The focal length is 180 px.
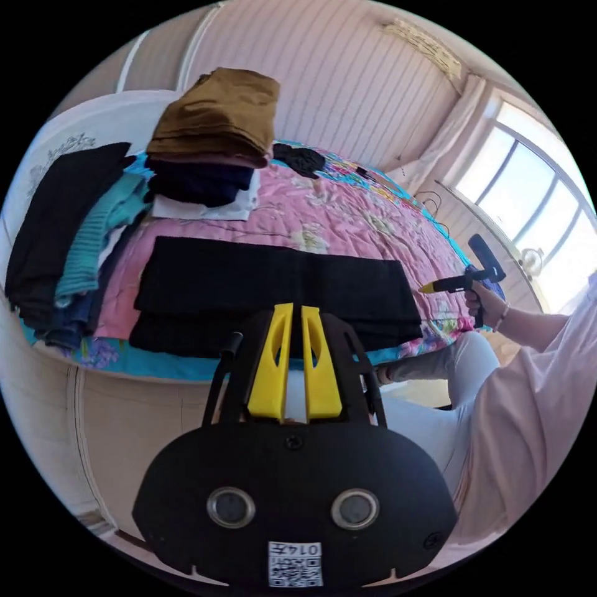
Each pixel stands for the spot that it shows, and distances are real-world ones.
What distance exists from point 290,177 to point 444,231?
1.24 metres

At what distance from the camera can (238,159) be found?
0.28 metres

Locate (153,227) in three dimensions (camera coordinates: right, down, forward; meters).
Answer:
(-0.331, -0.173, 0.291)

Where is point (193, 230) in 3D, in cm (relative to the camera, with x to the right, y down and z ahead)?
(-22.9, -15.9, 31.8)

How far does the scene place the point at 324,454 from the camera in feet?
0.14

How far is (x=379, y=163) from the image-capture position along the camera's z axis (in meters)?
1.57

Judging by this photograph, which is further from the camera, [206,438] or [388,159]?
[388,159]

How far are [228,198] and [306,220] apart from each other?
0.713 ft

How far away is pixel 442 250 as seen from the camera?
75.8 cm

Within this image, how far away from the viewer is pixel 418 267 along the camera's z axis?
51.2 cm

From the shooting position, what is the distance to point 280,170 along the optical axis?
635 mm

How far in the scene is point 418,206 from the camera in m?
1.09

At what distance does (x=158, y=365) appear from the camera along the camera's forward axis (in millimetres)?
232

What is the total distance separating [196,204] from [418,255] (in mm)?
723

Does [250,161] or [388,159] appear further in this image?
[388,159]

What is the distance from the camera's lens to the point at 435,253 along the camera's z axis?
668 mm

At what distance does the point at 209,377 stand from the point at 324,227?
45.0 cm

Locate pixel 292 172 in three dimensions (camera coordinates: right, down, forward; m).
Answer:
(-0.033, -0.605, 0.672)

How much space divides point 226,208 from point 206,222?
5.8cm

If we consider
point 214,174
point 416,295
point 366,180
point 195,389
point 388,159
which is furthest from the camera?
point 388,159

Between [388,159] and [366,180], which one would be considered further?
[388,159]

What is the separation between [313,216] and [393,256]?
285 mm

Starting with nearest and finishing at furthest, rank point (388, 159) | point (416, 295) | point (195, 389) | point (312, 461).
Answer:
point (312, 461)
point (416, 295)
point (195, 389)
point (388, 159)
